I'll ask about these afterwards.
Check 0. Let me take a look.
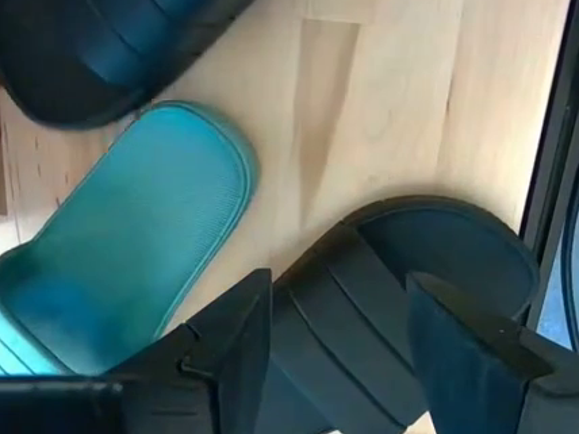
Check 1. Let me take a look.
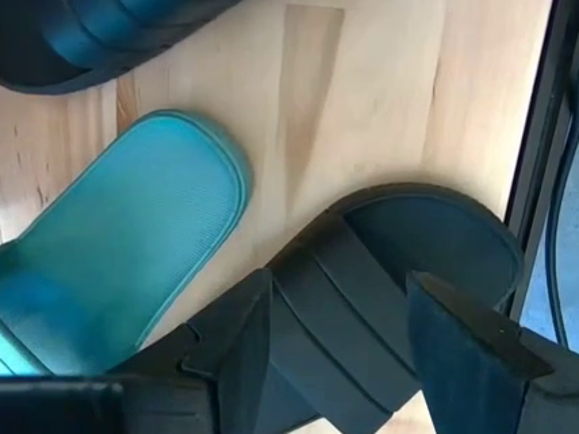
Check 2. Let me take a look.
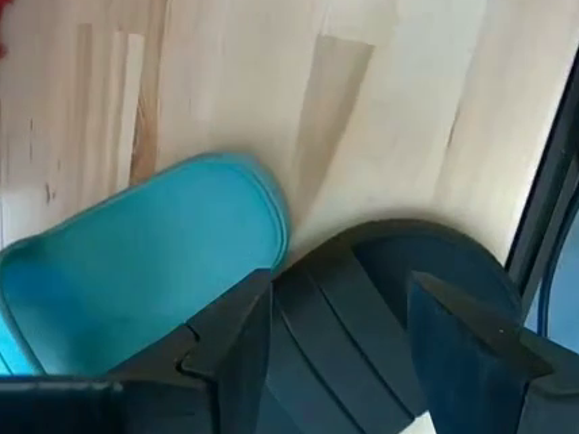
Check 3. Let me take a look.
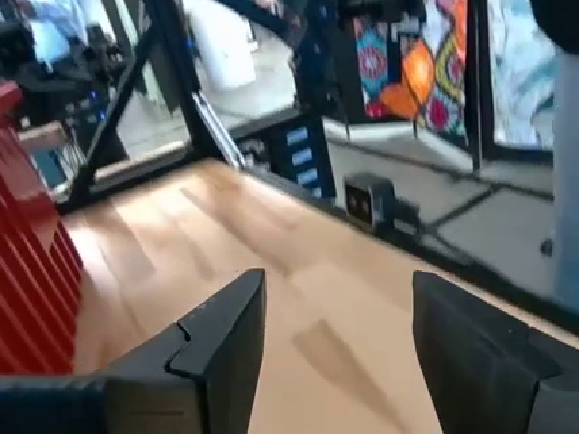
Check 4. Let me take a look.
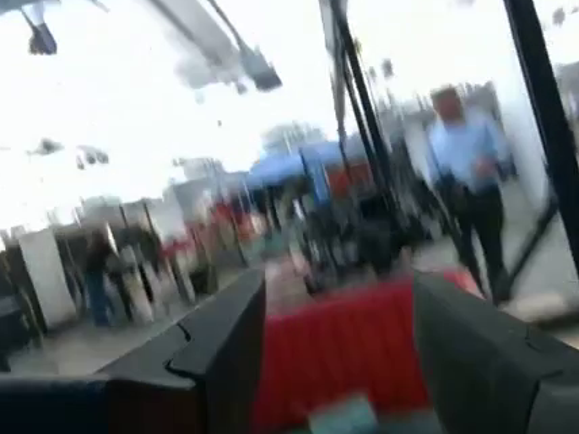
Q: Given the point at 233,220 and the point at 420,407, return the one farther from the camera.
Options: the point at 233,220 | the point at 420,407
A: the point at 233,220
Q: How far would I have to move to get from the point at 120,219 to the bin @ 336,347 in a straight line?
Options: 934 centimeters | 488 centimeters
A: 488 centimeters
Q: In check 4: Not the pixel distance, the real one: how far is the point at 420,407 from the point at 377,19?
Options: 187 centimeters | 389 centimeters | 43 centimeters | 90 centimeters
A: 389 centimeters
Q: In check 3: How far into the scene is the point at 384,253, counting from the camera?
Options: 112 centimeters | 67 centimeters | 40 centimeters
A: 40 centimeters
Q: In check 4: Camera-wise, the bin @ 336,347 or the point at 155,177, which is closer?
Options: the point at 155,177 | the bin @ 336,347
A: the bin @ 336,347
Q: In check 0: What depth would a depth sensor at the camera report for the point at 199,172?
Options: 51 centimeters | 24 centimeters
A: 24 centimeters
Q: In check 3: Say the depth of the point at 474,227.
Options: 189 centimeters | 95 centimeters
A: 189 centimeters
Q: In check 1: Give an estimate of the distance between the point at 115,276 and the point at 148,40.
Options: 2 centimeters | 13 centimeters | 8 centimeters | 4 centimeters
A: 13 centimeters
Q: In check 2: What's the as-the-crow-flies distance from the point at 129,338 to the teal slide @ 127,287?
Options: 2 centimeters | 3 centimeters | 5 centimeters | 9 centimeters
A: 3 centimeters
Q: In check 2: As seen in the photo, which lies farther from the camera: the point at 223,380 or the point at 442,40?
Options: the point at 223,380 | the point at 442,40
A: the point at 442,40
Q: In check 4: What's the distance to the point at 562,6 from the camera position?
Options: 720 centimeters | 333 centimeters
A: 333 centimeters
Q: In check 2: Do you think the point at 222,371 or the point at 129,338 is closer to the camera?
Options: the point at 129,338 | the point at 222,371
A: the point at 222,371
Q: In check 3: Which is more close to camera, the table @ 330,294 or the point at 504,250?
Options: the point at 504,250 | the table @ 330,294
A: the table @ 330,294
